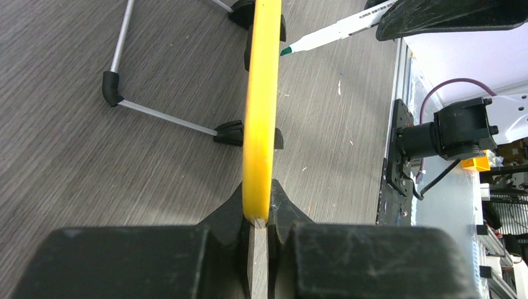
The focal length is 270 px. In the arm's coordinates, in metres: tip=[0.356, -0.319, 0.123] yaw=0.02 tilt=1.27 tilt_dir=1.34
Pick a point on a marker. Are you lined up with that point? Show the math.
Marker: at (365, 18)
Spot straight below the gripper: (183, 201)
Error right in the image ~ 0.024 m
Error up in the image ~ 0.084 m
Image right, in the arm's axes = (cos(yaw), sin(yaw)) = (cos(0.02), sin(0.02)) = (1.000, 0.020)
Image up, in the arm's axes = (-sin(yaw), cos(yaw)) = (-0.020, 1.000)
Move = error right * image right + error up * image up = 0.024 * (1.000, 0.020) + 0.084 * (-0.020, 1.000) = (0.022, 0.084) m
New position = tip + move = (0.356, -0.319) + (0.022, 0.084) = (0.378, -0.235) m
Distance to move = sqrt(0.022**2 + 0.084**2) = 0.087 m
Lined up (within 0.02 m)? 0.087 >= 0.02, so no
